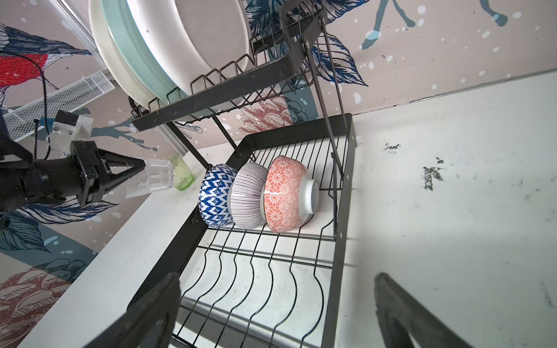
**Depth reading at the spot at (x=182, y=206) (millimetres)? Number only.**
562

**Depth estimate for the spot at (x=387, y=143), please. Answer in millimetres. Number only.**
392

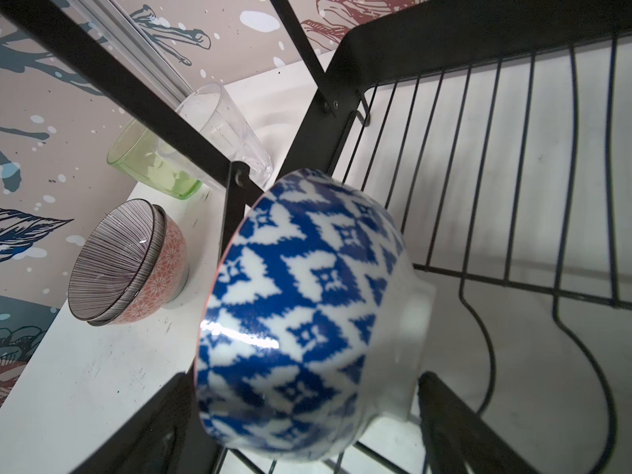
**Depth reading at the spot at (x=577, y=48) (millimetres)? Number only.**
169

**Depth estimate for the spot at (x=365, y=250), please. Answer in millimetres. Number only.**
85

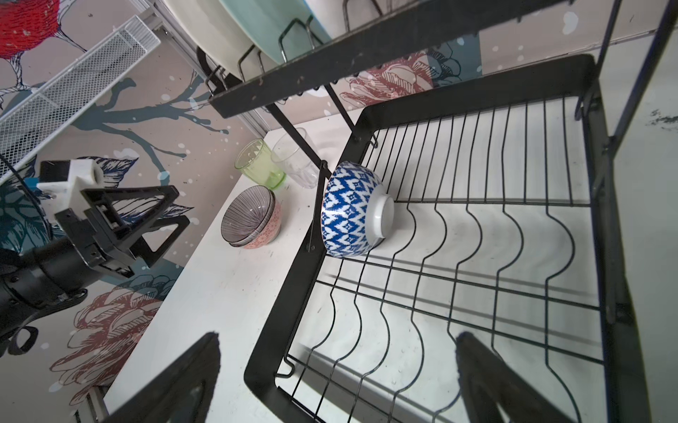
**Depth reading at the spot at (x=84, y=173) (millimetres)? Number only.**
278

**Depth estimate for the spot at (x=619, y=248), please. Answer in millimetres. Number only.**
154

